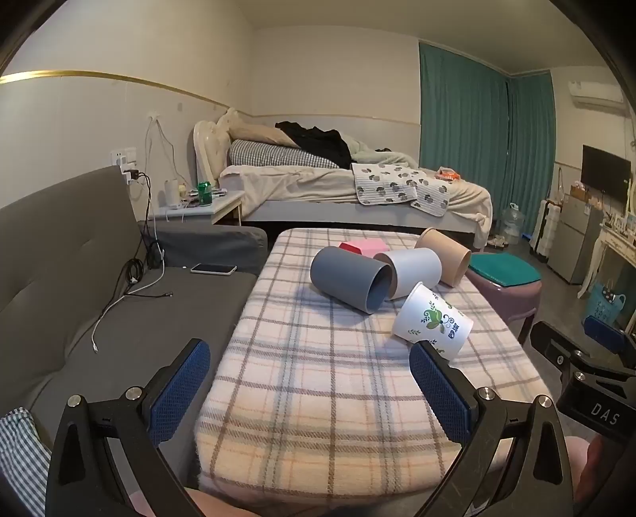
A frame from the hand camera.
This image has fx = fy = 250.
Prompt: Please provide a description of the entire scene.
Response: The photo shows a furnished room with a grey sofa on the left, a bed against the far wall and teal curtains to the right of the bed. In the centre, a table covered with a plaid cloth holds several cups lying on their sides. Black gripper fingers with blue pads extend into the foreground.

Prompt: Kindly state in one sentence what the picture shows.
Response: The picture shows several cups lying on a plaid-covered table in a room with a sofa and a bed, with black and blue grippers in the foreground.

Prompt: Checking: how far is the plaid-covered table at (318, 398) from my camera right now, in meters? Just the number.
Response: 0.196

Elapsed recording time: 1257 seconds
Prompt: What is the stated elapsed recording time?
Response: 1257 seconds

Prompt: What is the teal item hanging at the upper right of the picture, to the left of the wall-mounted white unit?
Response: A curtain

